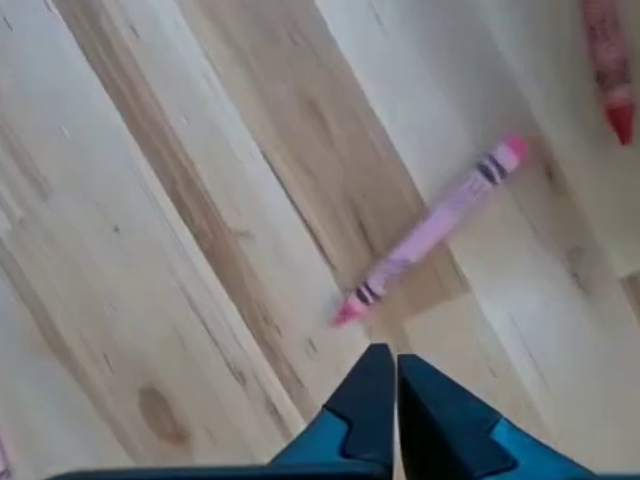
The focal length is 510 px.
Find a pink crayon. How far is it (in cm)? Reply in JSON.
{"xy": [429, 232], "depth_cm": 18.1}
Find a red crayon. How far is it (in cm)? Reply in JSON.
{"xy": [609, 66], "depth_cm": 15.3}
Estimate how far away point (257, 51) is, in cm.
18.1
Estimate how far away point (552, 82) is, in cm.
16.0
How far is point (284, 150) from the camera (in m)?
0.187
